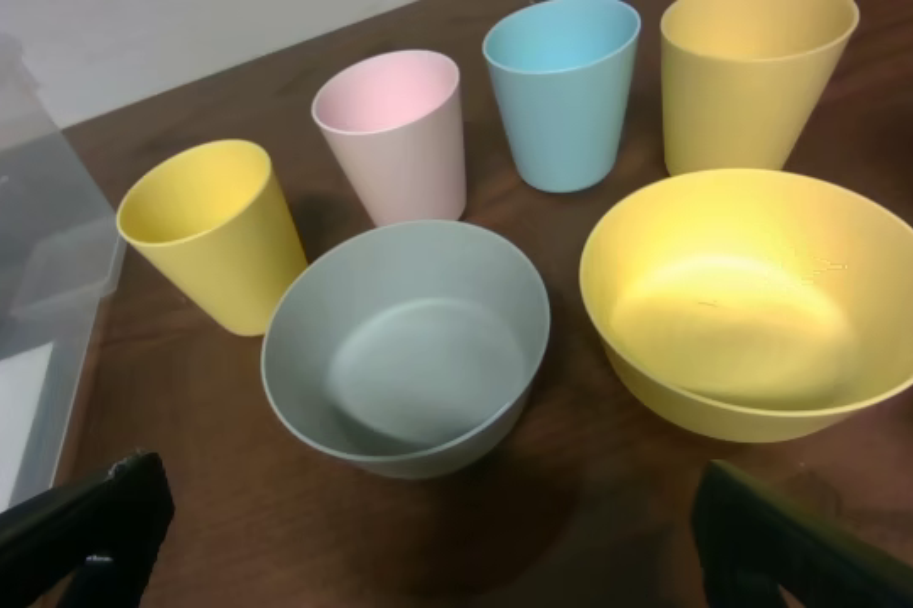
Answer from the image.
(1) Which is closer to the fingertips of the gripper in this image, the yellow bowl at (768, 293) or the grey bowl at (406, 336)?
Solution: grey bowl
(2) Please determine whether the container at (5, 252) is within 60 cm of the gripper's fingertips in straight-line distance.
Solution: yes
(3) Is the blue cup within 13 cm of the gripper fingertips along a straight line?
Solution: no
